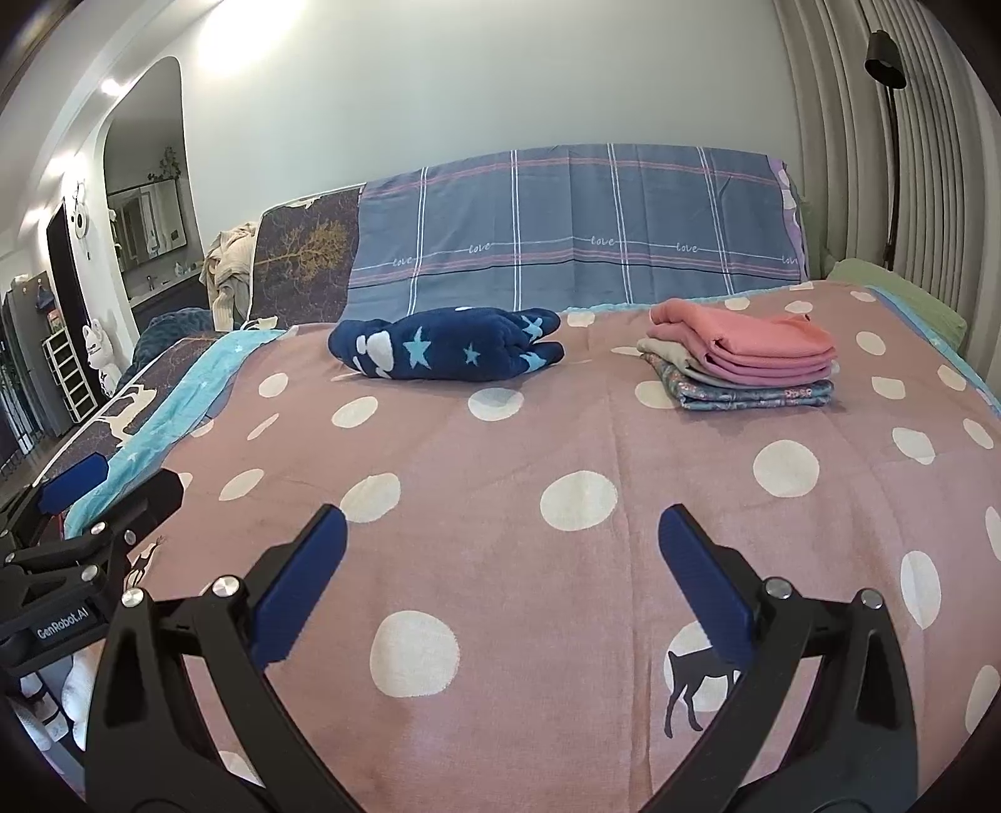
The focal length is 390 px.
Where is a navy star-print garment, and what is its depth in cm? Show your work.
Position in the image: (443, 343)
Endpoints: (445, 308), (445, 379)
Span in pixels = 379 − 308 = 71 px
Actual span ≈ 9.9 cm
Depth = focal length × actual span / span in pixels = 390 × 9.9 / 71 = 54.4 cm
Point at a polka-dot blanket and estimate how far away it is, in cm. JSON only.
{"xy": [498, 647], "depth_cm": 21.8}
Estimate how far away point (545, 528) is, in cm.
30.1
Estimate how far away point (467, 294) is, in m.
1.048
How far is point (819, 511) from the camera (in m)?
0.228
